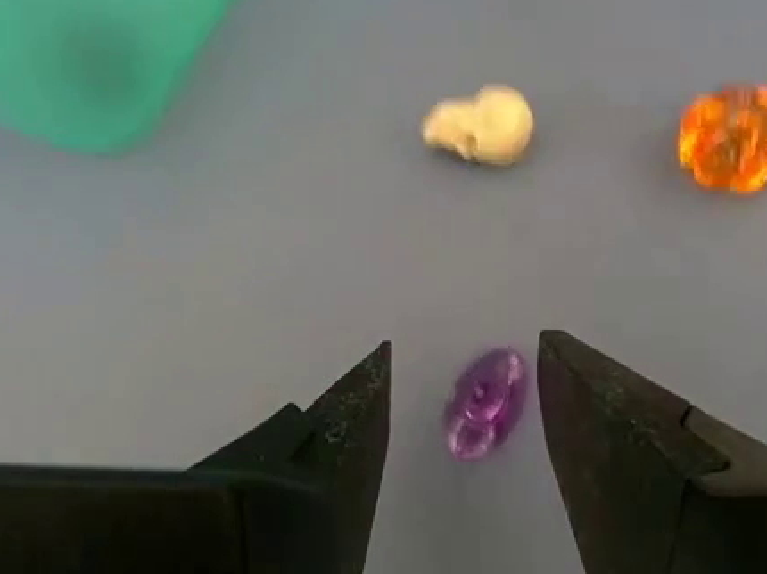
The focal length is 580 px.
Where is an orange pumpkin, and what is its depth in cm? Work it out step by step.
Position in the image: (737, 134)
Endpoints: (737, 88), (737, 191)
Size in the image = 191 - 88 = 103 px
True size ≈ 2.3 cm
Distance = focal length * true size / size in the image = 580 * 2.3 / 103 = 13.0 cm
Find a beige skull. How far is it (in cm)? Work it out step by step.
Position in the image: (482, 125)
Endpoints: (421, 125), (534, 125)
Size in the image = 534 - 421 = 113 px
True size ≈ 2.6 cm
Distance = focal length * true size / size in the image = 580 * 2.6 / 113 = 13.3 cm
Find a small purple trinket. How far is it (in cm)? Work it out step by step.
Position in the image: (484, 401)
Endpoints: (464, 459), (508, 348)
Size in the image = sqrt((508 - 464)^2 + (459 - 348)^2) = 119 px
True size ≈ 2.5 cm
Distance = focal length * true size / size in the image = 580 * 2.5 / 119 = 12.2 cm
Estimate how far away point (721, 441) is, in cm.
6.5
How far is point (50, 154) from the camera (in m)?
0.16
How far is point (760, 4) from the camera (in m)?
0.14
